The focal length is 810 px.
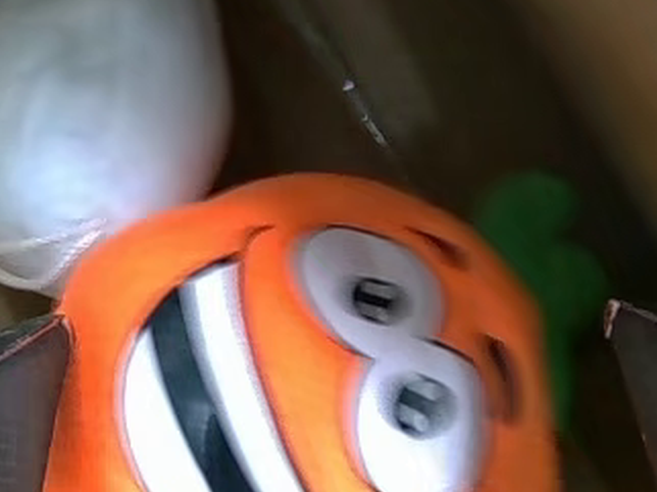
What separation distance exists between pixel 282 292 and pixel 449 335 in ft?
0.087

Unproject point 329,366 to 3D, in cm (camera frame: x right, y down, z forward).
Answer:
(0.0, 1.6, 11.0)

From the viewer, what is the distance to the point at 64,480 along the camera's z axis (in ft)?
0.333

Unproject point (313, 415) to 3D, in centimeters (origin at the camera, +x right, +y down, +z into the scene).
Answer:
(-0.2, 2.2, 10.4)

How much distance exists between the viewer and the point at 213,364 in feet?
0.328

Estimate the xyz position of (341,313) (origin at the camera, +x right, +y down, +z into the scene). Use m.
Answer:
(0.002, 0.009, 0.114)

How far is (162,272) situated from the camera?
113 mm

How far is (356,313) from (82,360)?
0.127 feet

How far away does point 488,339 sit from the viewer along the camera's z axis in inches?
4.91

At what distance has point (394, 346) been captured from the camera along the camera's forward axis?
0.378 feet

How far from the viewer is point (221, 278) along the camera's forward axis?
4.43 inches

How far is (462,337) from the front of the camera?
0.122 m

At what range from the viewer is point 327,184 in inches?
4.94

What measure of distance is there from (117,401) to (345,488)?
0.031 m

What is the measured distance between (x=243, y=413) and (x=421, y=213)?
0.177ft

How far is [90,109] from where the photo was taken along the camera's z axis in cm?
16.3

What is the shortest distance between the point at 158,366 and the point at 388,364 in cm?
3.3
